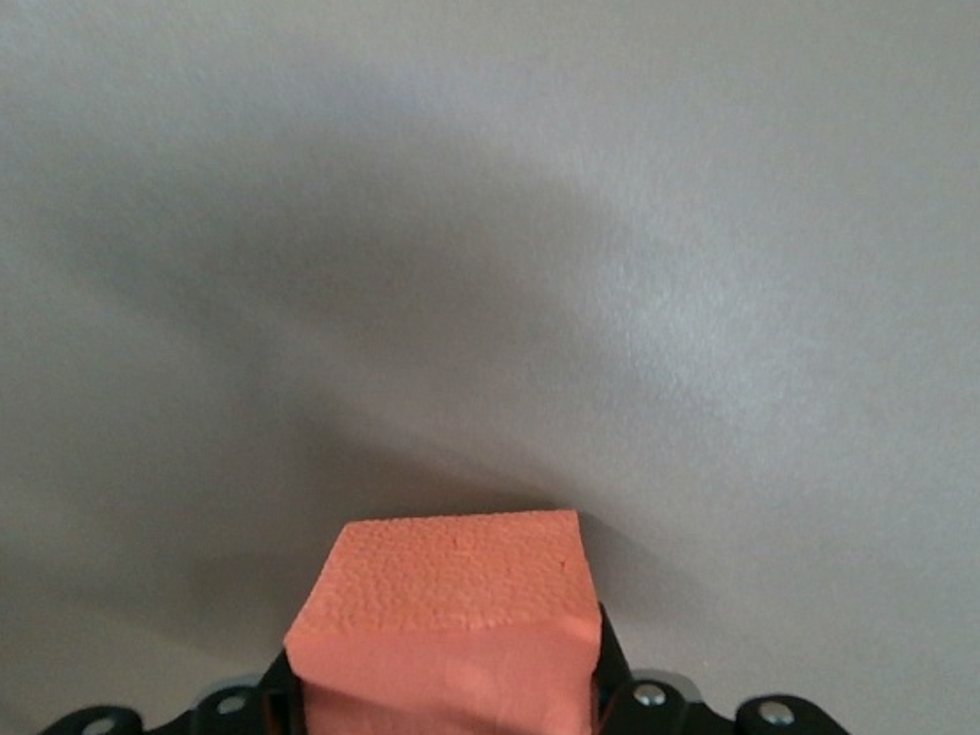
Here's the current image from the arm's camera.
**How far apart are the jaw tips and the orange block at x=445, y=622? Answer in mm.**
~41 mm

